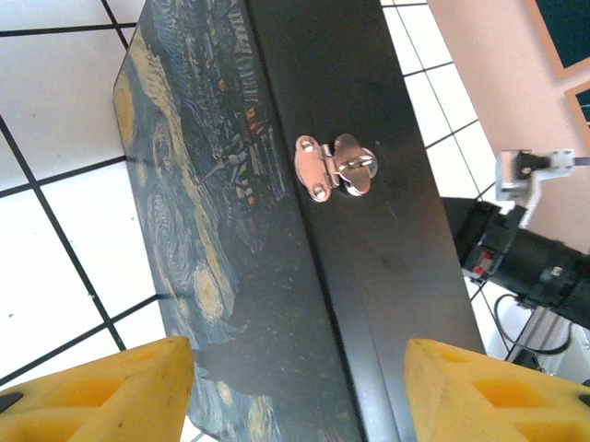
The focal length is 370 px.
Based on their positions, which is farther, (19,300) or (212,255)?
(19,300)

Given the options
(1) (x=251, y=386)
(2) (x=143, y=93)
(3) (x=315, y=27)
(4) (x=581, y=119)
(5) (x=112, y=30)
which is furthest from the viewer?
(4) (x=581, y=119)

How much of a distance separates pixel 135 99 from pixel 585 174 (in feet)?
2.133

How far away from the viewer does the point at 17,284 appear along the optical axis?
21.4cm

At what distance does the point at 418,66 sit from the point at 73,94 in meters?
0.446

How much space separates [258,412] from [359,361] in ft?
0.232

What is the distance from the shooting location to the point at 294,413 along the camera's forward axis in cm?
14.0

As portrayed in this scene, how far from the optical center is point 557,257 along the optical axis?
11.30 inches

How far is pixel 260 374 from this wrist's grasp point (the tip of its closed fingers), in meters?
0.071

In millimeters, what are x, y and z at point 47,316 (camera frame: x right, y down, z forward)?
(-149, 57, 219)

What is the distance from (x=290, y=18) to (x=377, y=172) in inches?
2.61

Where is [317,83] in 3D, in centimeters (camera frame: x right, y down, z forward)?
(0.9, -5.2, 13.5)

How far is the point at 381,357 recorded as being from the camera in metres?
0.125

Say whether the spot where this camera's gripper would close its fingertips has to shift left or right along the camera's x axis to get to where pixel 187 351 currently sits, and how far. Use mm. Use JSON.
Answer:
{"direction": "left", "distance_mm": 28}

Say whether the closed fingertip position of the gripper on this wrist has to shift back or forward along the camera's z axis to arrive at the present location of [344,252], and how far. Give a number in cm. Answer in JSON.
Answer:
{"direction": "forward", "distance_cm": 3.2}

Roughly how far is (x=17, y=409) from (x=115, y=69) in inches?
10.80

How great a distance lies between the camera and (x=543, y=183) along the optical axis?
60.6 centimetres

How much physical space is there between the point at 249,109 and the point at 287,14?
3.8 cm

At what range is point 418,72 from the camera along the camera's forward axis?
1.684ft

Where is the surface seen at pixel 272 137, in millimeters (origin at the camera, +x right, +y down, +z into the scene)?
(-7, -29, 124)

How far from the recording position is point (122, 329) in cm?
24.0

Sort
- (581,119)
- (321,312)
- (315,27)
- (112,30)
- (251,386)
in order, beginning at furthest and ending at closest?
1. (581,119)
2. (112,30)
3. (251,386)
4. (315,27)
5. (321,312)

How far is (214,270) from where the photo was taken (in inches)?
6.88

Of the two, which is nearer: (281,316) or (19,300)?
(281,316)

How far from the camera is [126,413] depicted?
0.060 metres

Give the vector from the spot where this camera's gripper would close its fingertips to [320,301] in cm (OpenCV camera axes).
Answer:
(0.7, -0.9, 2.5)
